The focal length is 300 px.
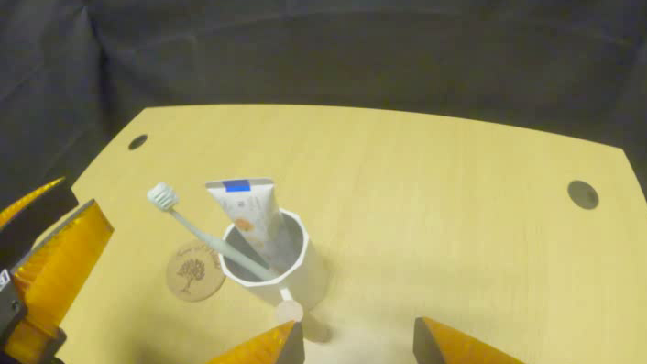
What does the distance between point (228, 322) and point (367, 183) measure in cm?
27.0

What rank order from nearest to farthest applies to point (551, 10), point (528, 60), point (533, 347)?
point (533, 347) < point (551, 10) < point (528, 60)

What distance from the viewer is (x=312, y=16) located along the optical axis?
45.7cm

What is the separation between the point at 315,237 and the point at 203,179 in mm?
238

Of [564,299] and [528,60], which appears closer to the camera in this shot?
[564,299]

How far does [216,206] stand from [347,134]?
0.814ft

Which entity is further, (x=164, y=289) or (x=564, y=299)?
(x=164, y=289)

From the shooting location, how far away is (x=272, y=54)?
1.806 feet

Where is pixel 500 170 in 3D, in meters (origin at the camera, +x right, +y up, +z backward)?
(0.256, 0.021, -0.371)

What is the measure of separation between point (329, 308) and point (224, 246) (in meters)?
0.139

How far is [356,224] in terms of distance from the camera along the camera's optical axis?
1.163ft

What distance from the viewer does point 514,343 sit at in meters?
0.205

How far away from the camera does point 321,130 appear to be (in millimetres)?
504

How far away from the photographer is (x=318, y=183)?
41.5 cm

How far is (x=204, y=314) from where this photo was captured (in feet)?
0.965

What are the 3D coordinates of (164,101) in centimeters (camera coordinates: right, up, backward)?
(-48.2, 27.7, -76.2)

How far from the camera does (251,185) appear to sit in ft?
0.602
